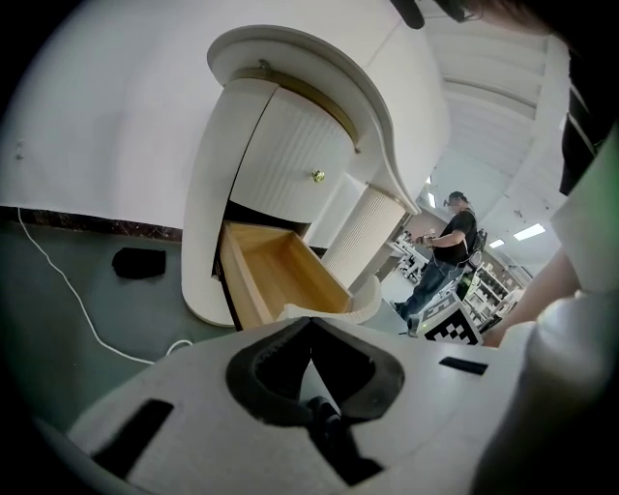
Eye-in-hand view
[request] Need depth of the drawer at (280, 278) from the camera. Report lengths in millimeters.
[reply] 402 mm
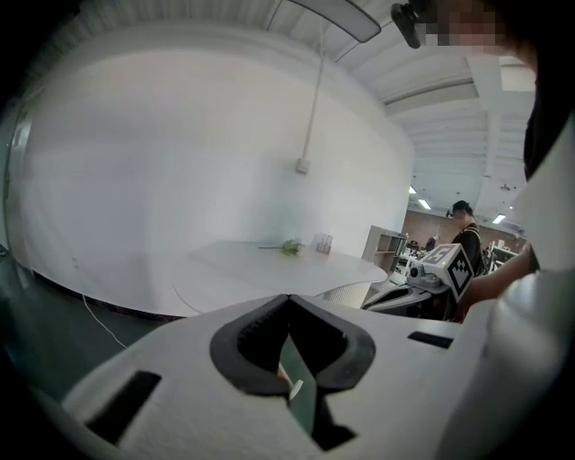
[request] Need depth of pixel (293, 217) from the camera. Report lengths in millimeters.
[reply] 951 mm
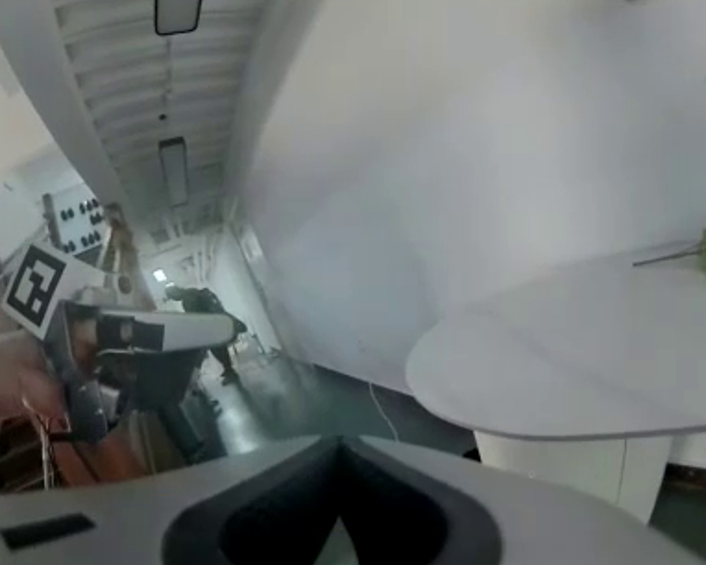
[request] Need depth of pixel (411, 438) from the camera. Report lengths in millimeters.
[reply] 1289 mm
